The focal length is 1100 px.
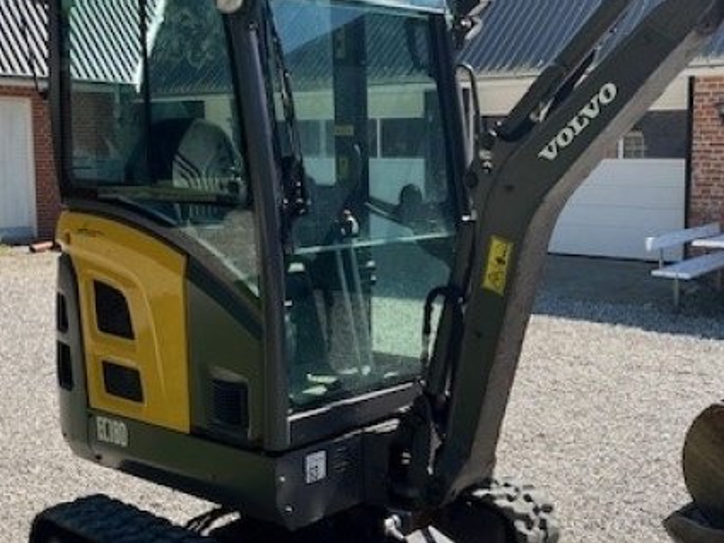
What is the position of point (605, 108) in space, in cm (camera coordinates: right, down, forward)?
(73, -49, 324)

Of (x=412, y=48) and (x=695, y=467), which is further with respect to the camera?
(x=412, y=48)

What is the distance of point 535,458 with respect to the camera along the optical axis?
20.9 feet

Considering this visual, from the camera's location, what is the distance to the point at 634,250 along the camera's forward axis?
14099mm

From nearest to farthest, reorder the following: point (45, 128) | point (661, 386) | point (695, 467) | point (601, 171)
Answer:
point (695, 467)
point (661, 386)
point (601, 171)
point (45, 128)

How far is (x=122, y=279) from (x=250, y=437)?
0.85m

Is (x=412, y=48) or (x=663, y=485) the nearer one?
(x=412, y=48)

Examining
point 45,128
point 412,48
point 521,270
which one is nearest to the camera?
point 521,270

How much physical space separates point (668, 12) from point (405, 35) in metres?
1.32

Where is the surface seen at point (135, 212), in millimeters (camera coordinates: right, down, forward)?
(-825, -217, 4173)

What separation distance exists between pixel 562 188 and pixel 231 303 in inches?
47.7

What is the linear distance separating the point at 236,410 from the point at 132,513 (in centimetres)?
84

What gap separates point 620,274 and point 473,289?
10.1 meters

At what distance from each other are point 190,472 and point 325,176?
120 cm

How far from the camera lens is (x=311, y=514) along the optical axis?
153 inches

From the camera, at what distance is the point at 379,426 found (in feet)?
13.3

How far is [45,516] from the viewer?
459 cm

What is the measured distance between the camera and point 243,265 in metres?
3.78

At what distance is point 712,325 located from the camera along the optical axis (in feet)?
33.5

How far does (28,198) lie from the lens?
17378mm

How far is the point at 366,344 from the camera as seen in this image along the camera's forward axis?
405 centimetres

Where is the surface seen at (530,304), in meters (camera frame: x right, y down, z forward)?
(0.56, 0.11, 3.66)

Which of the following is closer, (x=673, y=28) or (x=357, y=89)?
(x=673, y=28)
